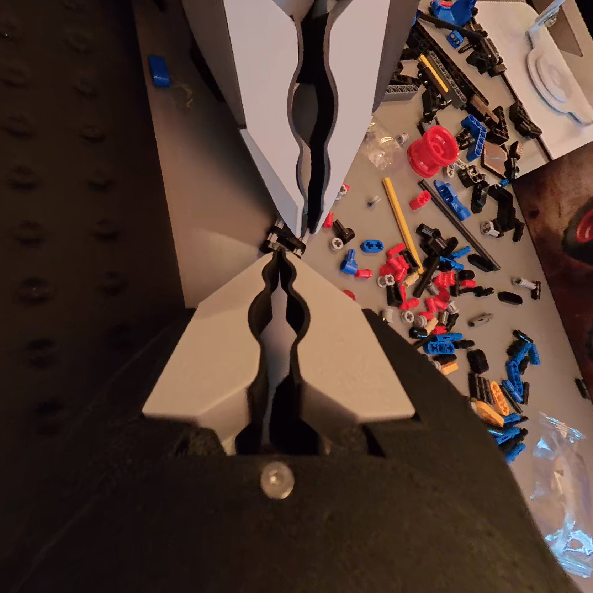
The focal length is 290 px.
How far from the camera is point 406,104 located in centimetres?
23.5

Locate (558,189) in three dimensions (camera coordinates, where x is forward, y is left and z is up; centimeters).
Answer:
(24.8, -21.7, 9.0)

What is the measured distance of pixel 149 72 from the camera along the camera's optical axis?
145 millimetres

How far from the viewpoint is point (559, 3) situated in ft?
1.07

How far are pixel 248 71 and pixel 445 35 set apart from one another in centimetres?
30.2

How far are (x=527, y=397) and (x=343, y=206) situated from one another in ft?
0.62

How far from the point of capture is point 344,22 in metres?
0.10

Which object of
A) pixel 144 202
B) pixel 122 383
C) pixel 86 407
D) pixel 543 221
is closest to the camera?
pixel 122 383

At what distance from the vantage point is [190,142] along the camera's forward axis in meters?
0.15

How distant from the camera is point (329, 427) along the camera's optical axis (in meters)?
0.07

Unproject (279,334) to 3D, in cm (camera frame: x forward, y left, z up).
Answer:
(15.1, 1.0, -1.9)

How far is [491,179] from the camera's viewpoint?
0.27 meters

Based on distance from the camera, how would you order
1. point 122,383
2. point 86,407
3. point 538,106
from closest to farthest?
1. point 122,383
2. point 86,407
3. point 538,106

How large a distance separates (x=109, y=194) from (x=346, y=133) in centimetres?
10.7

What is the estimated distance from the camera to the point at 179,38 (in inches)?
6.16

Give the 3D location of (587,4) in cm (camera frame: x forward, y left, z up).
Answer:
(135.4, -135.8, 137.2)

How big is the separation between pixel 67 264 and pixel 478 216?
0.28 m

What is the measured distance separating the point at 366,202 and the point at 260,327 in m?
0.14

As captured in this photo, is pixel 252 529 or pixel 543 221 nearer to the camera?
pixel 252 529

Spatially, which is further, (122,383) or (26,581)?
(122,383)

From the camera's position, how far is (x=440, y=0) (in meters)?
0.29

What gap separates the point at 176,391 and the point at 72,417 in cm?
5.7

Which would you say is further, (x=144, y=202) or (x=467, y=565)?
(x=144, y=202)
